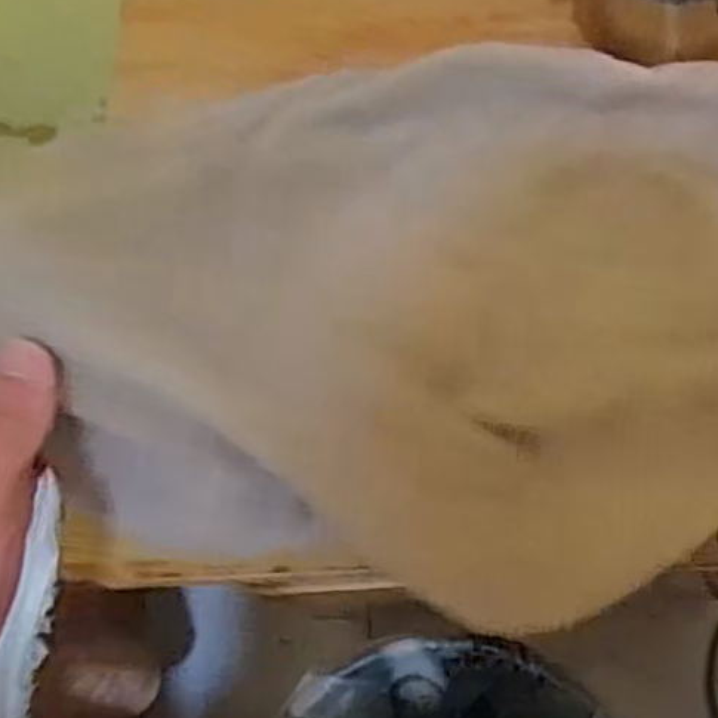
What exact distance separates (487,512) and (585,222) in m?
0.154

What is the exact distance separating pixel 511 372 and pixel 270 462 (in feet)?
0.390

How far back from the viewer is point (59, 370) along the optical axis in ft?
1.104

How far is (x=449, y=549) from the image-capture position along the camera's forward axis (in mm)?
377

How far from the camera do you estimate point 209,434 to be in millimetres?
338

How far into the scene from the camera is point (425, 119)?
47.5 cm

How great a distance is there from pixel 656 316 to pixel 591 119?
0.385 ft

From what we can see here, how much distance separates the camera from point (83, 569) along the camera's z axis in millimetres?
448

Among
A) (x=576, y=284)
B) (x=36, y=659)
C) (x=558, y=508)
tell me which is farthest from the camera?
(x=36, y=659)

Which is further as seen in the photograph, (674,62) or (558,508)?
(674,62)

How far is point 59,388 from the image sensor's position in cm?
33.7

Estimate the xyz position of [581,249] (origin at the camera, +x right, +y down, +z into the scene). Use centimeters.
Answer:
(10.7, -5.2, 43.6)

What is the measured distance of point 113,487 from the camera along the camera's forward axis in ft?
1.241

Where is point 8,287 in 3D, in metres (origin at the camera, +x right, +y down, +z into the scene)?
(-0.107, -0.021, 0.326)

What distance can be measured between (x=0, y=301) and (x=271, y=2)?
0.276 m

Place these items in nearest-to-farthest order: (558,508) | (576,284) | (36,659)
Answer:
(558,508) < (576,284) < (36,659)

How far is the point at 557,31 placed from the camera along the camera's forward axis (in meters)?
0.495

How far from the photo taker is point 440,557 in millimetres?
376

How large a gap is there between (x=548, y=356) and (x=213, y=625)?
0.565 m

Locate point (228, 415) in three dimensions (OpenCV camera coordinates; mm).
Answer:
(-43, 21, 343)

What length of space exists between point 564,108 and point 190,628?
0.607 metres

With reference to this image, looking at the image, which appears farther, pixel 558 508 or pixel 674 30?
pixel 674 30
